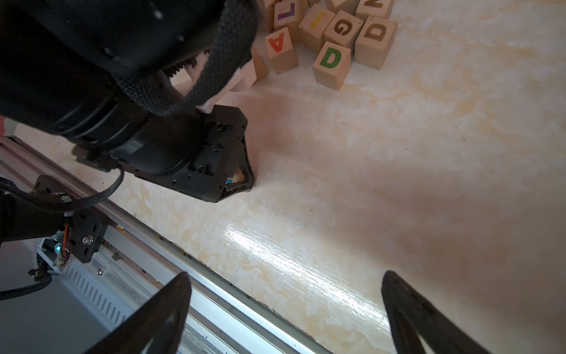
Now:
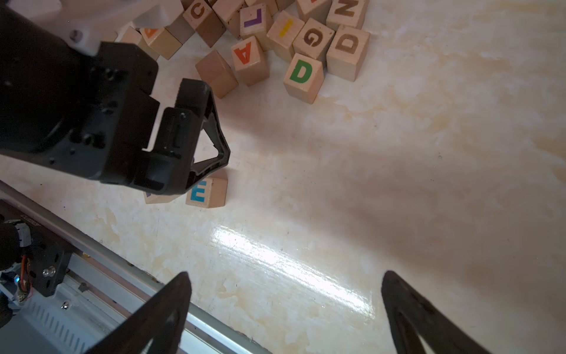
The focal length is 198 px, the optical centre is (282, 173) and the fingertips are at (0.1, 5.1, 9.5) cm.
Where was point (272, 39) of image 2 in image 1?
[303, 30]
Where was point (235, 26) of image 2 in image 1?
[269, 19]
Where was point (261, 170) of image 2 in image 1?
[287, 150]
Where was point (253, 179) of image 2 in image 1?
[279, 159]
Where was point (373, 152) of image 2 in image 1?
[397, 135]
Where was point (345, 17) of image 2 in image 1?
[374, 8]
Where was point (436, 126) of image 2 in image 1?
[461, 111]
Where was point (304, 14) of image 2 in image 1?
[334, 6]
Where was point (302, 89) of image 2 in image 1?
[331, 74]
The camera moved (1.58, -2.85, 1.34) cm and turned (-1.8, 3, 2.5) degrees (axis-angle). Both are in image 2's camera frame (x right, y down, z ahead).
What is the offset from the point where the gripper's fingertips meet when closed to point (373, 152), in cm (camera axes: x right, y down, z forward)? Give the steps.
Match in image 1: (397, 135)
Lens distortion: small
With the camera's turn undone = (397, 135) rotated by (1.8, -3, -2.5) degrees = (382, 125)
Parallax in y = 125 - 152 = -27 px
Pixels from centre = 125 - 173 = -48 px
Depth = (focal length * move down - pixels from centre * move ahead) / parallax = (198 * (-2.85) - (-48) * 1.34) / (-27) = (-564.3 - (-64.32)) / (-27) = -499.98 / (-27) = 18.5 cm
Right of the camera ≈ 8.5 cm
Down from the camera ≈ -1.8 cm
From the fingertips = (right, down, depth) - fingertips = (8.5, -1.8, 18.5) - (0.1, 5.1, 9.5) = (8.4, -6.9, 9.0) cm
If I closed now, would that point be between the fingertips? no
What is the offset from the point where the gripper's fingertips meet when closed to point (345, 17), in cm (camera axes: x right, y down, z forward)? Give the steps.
Match in image 1: (374, 8)
Lens distortion: small, but non-square pixels can throw off triangulation
Depth by eye ≈ 18.3 cm
Right of the camera ≈ 5.8 cm
Down from the camera ≈ -13.4 cm
From the fingertips = (right, down, depth) - fingertips = (5.8, -13.4, 18.3) - (0.1, 5.1, 9.5) = (5.7, -18.5, 8.8) cm
If I closed now, would that point be between the fingertips? no
